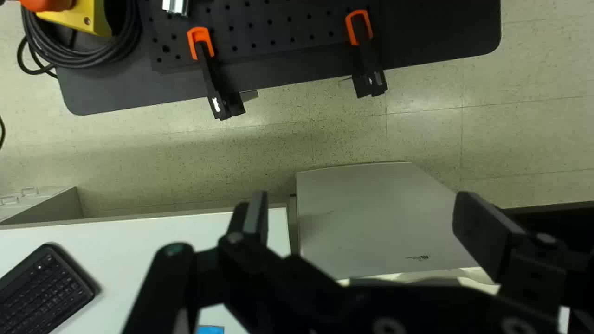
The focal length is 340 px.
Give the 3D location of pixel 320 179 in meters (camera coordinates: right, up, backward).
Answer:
(0.089, -0.043, -1.316)

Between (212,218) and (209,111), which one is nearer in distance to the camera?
(212,218)

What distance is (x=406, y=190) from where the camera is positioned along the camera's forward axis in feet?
3.479

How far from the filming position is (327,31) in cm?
49.8

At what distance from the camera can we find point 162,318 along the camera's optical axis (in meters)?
0.082

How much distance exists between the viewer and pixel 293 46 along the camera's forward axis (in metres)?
0.503

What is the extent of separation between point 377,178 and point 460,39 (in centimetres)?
74.4

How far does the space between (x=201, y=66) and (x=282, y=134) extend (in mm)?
950

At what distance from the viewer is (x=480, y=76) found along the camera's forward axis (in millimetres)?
1348

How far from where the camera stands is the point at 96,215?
1.575 metres

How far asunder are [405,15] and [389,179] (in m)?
0.752

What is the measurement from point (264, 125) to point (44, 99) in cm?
95.5

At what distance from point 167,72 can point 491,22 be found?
0.505 meters

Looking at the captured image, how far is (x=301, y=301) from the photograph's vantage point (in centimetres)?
8.3

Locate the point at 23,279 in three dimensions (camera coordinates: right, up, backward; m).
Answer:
(-0.618, -0.251, -0.770)

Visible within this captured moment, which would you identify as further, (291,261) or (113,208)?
(113,208)

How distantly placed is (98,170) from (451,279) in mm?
1503

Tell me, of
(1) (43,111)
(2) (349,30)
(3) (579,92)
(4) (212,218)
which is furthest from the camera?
(1) (43,111)

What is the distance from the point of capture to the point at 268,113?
4.679ft

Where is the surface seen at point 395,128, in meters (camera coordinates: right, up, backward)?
(0.403, 0.164, -1.410)

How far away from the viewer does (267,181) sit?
58.74 inches

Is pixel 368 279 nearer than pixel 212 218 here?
Yes

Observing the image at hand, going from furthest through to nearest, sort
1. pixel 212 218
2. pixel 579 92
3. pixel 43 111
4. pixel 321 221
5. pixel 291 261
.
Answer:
pixel 43 111, pixel 579 92, pixel 321 221, pixel 212 218, pixel 291 261
